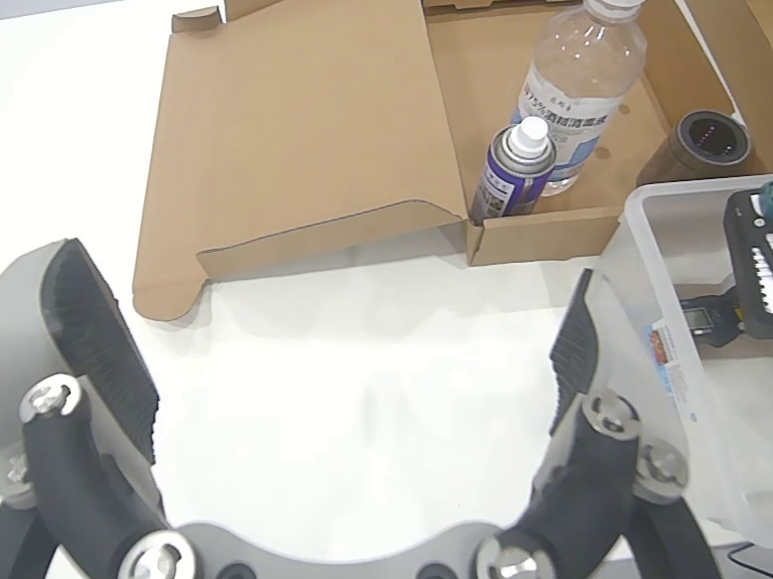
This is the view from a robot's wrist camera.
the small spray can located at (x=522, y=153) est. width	4.0 cm
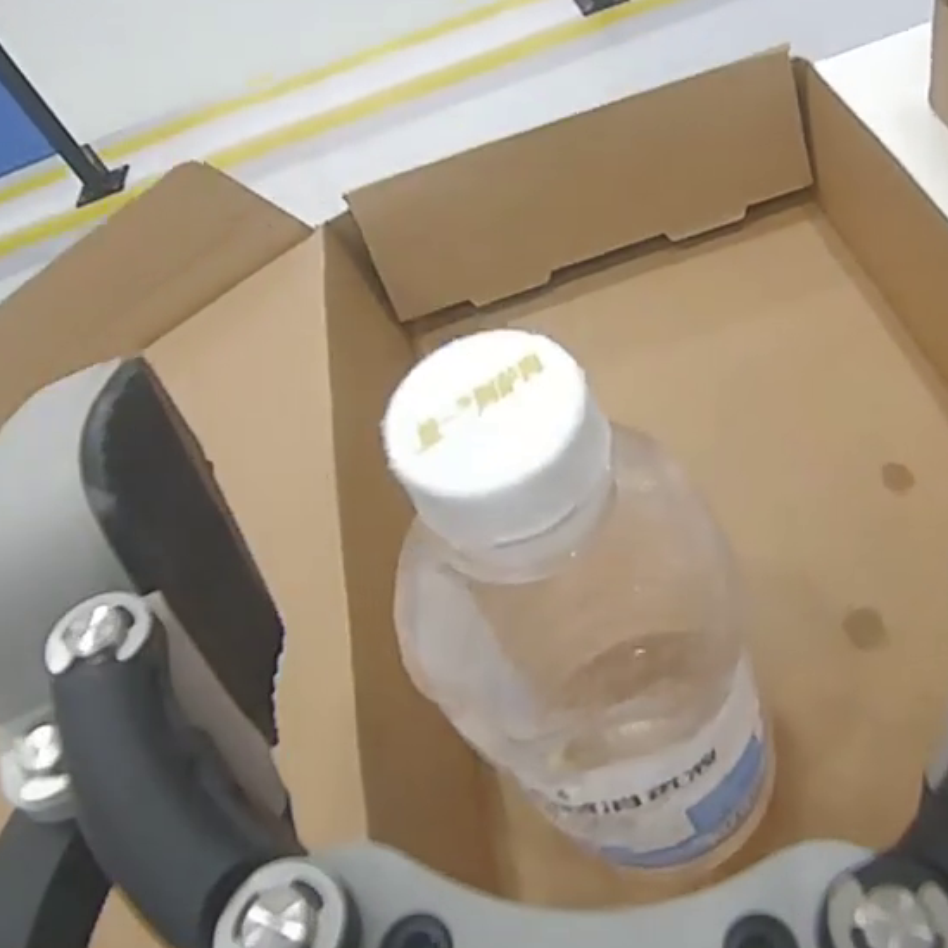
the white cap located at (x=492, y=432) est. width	2.8 cm
